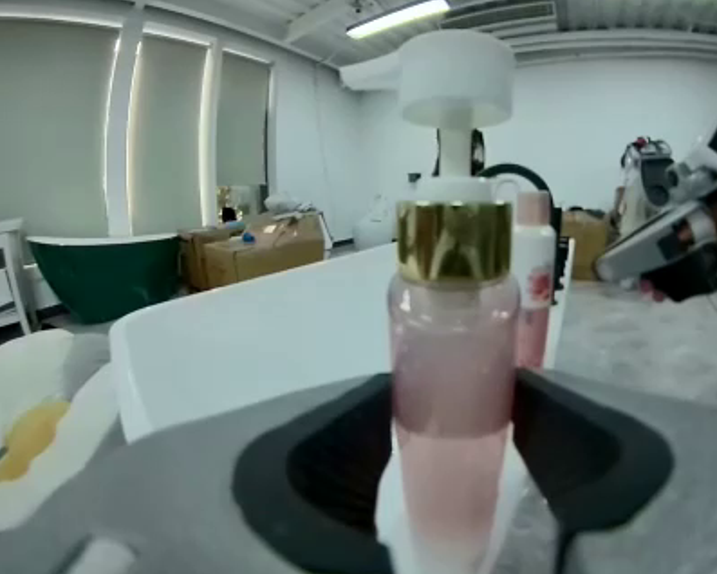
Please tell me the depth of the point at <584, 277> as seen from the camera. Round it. Maybe 6 feet.
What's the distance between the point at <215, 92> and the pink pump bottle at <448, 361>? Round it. Close to 11 feet.
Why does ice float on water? Ice is less dense than liquid water.
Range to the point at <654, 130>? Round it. About 5 feet from the camera.
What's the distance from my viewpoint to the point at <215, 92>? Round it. The depth is 8 feet.
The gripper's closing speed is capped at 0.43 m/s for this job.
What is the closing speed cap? 0.43 m/s
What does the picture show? A gripper holds a pink, translucent pump bottle with a gold collar and a white pump top in a bright indoor room.
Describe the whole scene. A gripper with dark fingers holds a pink pump bottle in front of a white surface, with another pink and white bottle behind it. In the background are a dark green tub, cardboard boxes and tall windows with their shades down. Robotic-looking equipment is visible on the right, and a ceiling light is on above.
